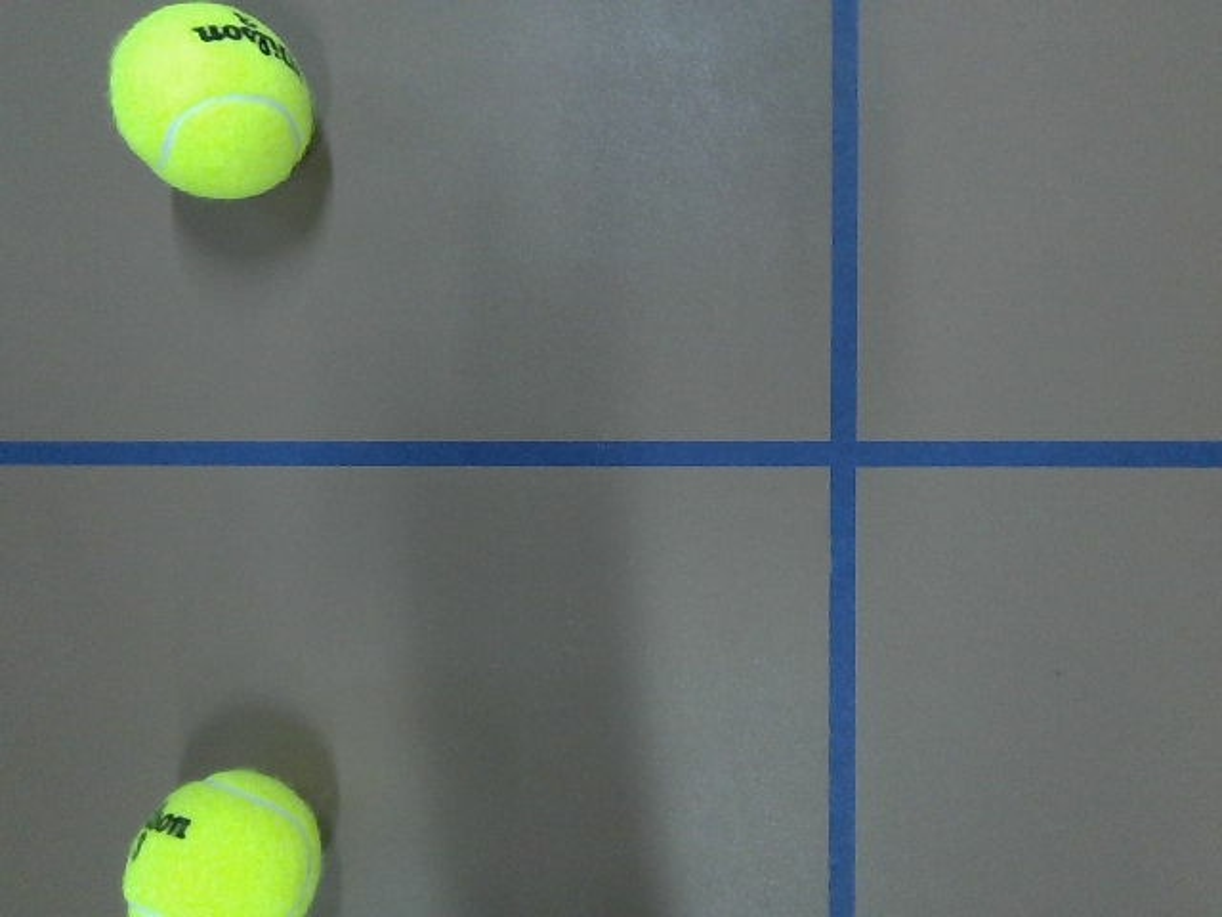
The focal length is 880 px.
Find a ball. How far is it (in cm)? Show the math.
Position in the image: (210, 94)
Edges: (147, 164), (275, 36)
Size in the image = sqrt((275 - 147)**2 + (164 - 36)**2) = 181 px
Physical size ~ 6.6 cm
Distance = focal length * physical size / size in the image = 880 * 6.6 / 181 = 32.1 cm
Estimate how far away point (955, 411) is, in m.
0.345
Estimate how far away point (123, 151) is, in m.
0.371
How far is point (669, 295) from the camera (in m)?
0.353
